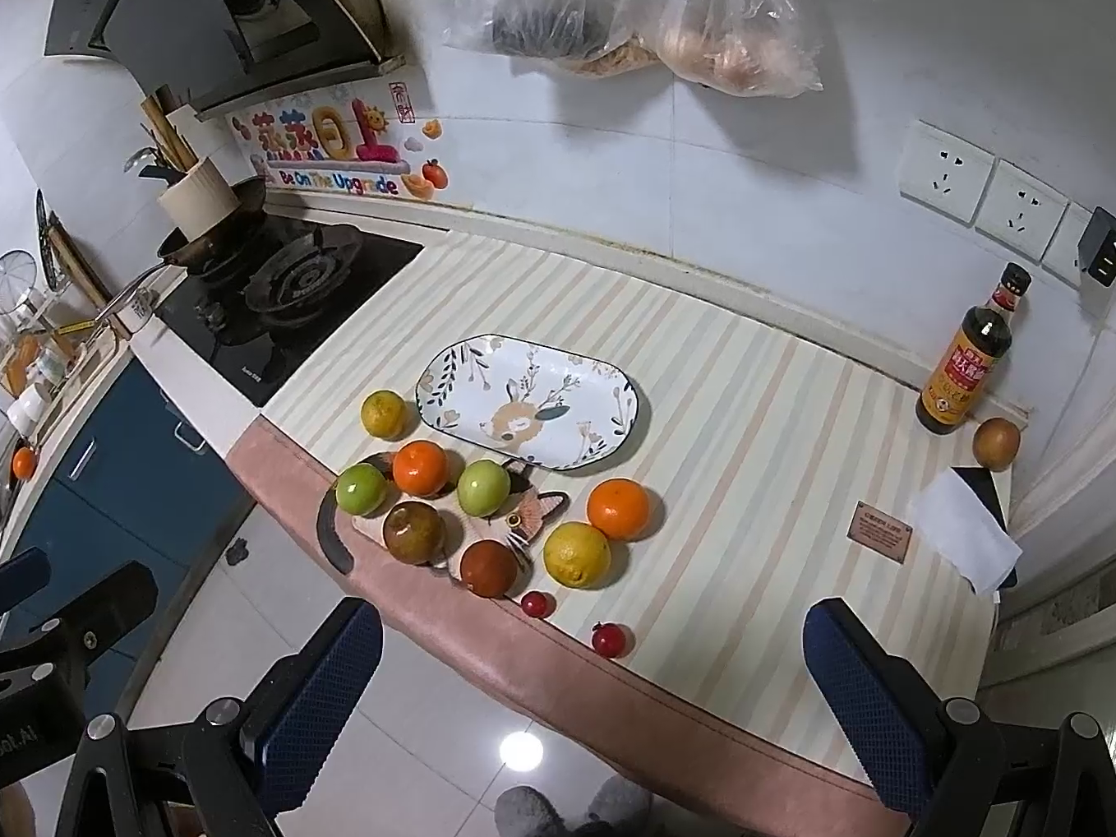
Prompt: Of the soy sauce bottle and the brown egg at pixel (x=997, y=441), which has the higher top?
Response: the soy sauce bottle

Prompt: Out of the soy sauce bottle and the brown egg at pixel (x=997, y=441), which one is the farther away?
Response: the brown egg

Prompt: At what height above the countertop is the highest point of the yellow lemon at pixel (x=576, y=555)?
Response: 0.054m

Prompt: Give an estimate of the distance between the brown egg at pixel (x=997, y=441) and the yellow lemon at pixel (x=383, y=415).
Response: 0.751m

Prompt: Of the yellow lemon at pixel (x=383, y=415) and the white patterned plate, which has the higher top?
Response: the yellow lemon

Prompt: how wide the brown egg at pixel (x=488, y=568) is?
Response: 0.055m

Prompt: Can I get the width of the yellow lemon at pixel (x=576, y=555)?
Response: 0.061m

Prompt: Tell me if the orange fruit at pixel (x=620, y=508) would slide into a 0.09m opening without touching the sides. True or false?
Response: true

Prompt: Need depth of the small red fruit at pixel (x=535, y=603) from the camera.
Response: 0.472m

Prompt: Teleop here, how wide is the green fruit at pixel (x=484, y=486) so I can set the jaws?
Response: 0.059m

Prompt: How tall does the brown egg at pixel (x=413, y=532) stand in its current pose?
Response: 0.057m

